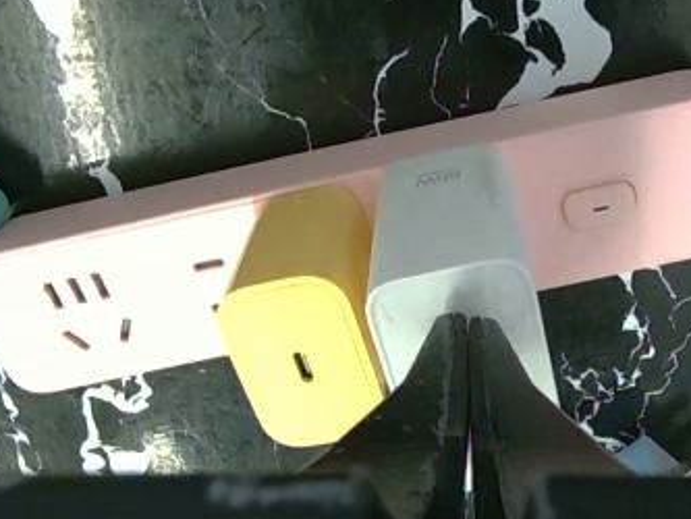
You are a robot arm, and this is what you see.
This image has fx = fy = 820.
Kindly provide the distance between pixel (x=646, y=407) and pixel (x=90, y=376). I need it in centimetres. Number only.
17.1
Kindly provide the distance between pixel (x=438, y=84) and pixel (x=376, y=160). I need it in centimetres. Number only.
3.0
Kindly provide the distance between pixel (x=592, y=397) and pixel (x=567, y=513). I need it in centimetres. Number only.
24.2
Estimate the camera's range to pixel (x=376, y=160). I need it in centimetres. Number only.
20.1
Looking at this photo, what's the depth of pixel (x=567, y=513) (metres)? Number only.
0.033
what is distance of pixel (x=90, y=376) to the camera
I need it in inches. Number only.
9.2
